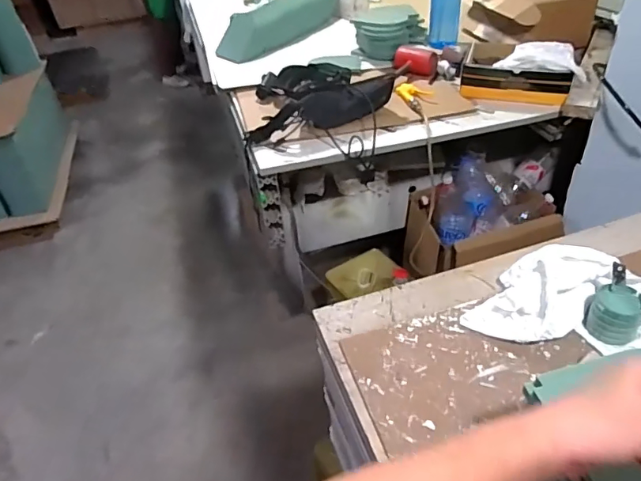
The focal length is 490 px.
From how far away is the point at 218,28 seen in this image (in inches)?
84.86

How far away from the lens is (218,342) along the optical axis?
184.9 cm

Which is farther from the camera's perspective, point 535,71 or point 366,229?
point 366,229

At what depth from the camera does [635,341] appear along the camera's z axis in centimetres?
67.3

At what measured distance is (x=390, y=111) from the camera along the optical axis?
139.3cm

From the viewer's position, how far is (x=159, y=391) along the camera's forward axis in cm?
174.2

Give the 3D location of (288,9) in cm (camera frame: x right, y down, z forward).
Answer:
(-12.1, -90.1, 192.7)

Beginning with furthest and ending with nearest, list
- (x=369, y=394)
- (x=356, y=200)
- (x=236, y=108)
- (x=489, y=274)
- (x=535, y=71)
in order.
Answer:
(x=356, y=200) → (x=236, y=108) → (x=535, y=71) → (x=489, y=274) → (x=369, y=394)

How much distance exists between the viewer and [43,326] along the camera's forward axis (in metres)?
2.149

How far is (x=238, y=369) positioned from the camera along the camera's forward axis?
1.795 m

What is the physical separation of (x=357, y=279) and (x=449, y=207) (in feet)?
1.362

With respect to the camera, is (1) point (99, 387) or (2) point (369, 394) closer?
(2) point (369, 394)

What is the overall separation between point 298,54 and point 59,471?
1.597 meters

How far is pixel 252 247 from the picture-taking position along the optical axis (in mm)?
2344

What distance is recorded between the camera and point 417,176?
5.832 ft

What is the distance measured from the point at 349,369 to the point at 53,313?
1909mm

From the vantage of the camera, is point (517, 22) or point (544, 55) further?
point (517, 22)

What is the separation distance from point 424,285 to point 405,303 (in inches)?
2.11

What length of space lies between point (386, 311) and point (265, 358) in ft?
3.725

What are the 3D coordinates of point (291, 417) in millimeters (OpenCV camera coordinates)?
(-98, 607, 1694)

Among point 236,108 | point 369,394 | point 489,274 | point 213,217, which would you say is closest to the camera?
point 369,394

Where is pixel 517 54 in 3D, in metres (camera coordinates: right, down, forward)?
(0.588, -0.556, 1.421)

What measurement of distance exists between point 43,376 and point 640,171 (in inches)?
84.99
